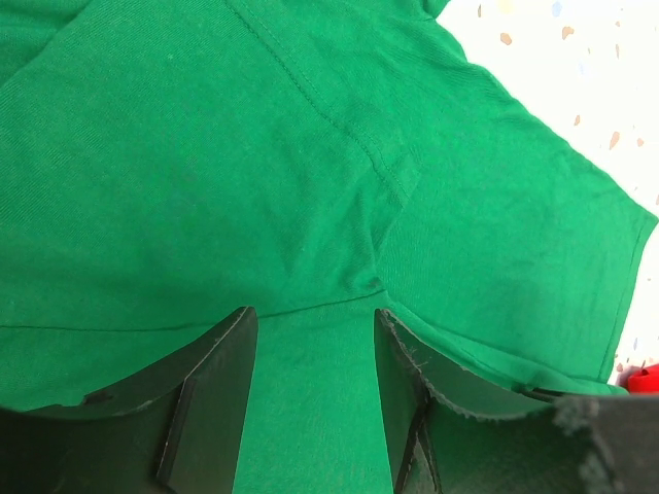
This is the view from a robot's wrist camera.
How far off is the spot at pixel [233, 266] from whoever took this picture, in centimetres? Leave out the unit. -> 18.6
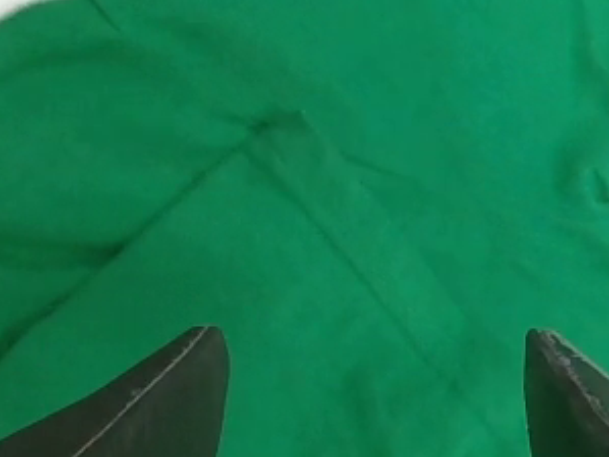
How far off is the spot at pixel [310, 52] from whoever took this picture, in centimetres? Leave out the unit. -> 24.4
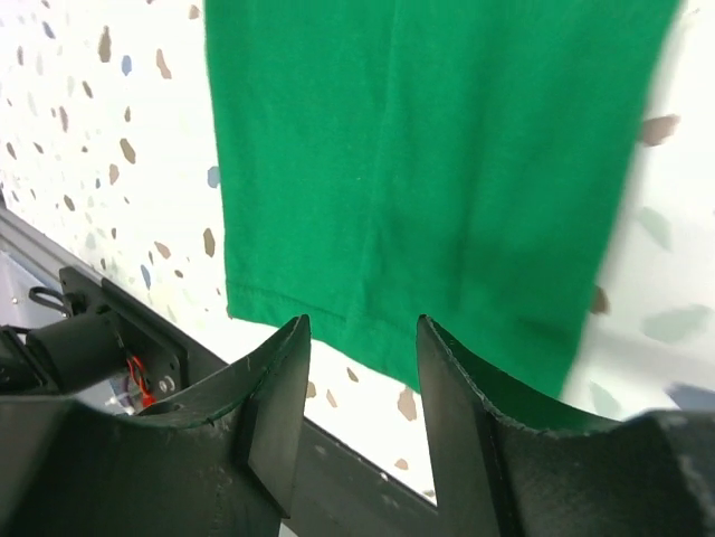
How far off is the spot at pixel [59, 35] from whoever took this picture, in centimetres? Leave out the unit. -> 31.5
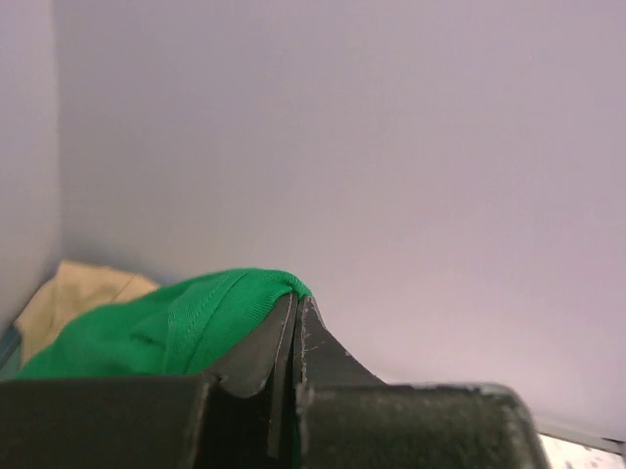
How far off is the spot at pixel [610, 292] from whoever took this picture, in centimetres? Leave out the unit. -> 50.0
